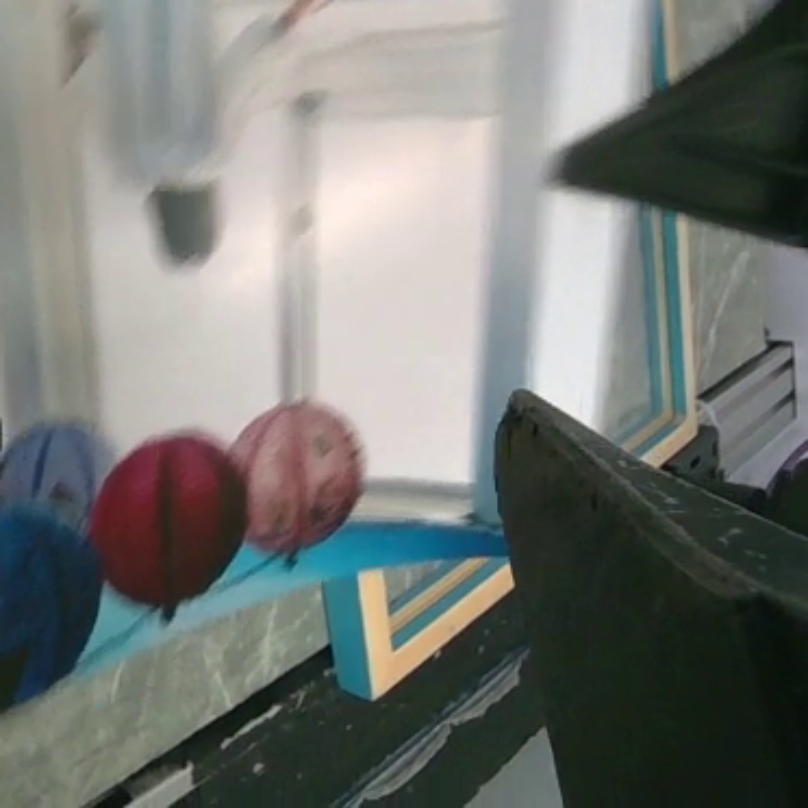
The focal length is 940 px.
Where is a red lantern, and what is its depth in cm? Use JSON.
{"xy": [168, 524], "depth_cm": 32.4}
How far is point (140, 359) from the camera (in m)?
0.316
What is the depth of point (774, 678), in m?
0.064
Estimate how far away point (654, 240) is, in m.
0.603
